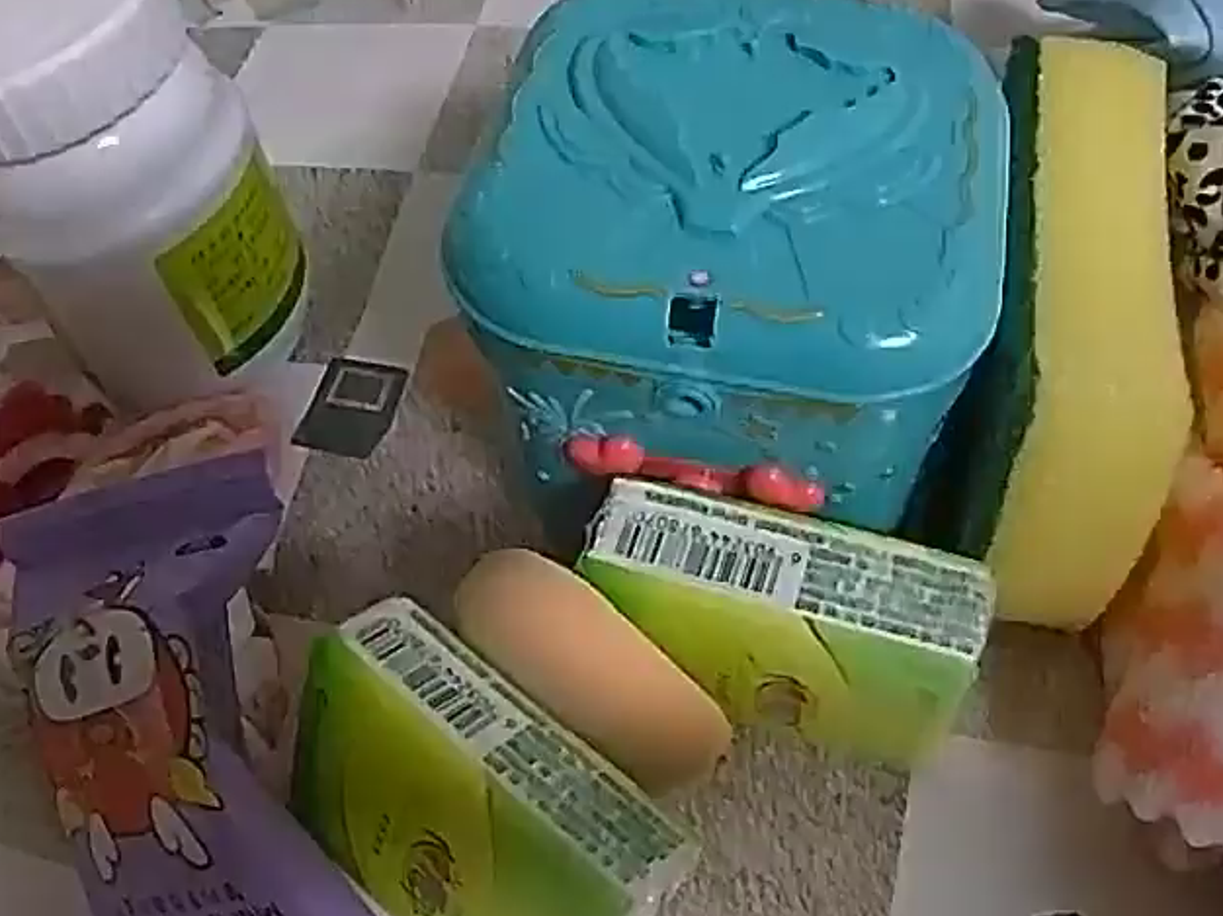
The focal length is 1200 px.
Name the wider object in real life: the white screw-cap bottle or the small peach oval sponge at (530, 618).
the white screw-cap bottle

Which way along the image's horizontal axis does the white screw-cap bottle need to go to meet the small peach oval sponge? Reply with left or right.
right

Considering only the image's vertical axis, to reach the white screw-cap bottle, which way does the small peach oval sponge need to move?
up

